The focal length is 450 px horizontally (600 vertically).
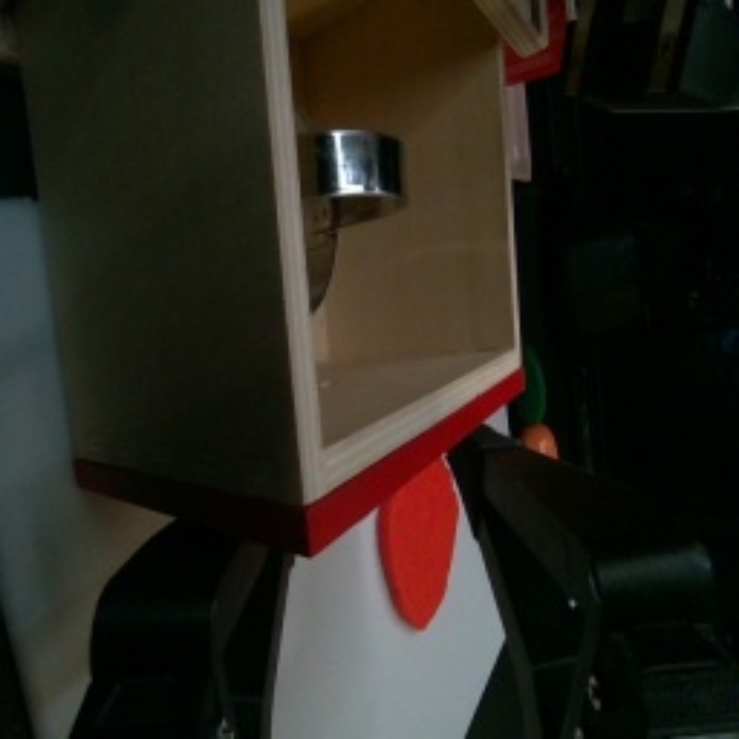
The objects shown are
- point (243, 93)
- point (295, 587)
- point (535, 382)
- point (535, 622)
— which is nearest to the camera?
point (243, 93)

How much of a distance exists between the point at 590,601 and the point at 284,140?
73mm

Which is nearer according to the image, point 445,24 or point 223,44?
point 223,44

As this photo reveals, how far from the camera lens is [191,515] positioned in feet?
0.27

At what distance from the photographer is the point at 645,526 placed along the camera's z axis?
7.7 centimetres

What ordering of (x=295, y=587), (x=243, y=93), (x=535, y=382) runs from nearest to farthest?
(x=243, y=93), (x=295, y=587), (x=535, y=382)

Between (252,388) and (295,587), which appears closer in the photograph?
(252,388)

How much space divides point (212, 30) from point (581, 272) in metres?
0.45

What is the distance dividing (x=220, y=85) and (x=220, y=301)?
0.079 ft

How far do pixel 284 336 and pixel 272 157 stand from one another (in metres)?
0.02

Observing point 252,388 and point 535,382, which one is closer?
point 252,388

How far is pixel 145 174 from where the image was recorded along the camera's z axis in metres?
0.08

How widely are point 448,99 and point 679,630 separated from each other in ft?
0.37

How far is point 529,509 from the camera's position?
0.304 feet

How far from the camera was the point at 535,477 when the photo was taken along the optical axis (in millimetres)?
98

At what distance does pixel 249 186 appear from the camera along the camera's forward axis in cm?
6.6

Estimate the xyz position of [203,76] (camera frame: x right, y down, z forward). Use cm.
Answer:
(-2.6, -3.4, 6.8)

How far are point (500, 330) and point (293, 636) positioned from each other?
10.0cm

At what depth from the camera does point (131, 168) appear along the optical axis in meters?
0.08

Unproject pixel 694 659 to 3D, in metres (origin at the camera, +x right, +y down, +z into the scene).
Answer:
(0.049, 0.033, 0.068)

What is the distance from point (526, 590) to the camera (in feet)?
0.36

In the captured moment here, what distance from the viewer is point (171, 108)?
7.2 cm

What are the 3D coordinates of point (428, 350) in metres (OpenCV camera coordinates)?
(0.017, -0.006, 0.140)
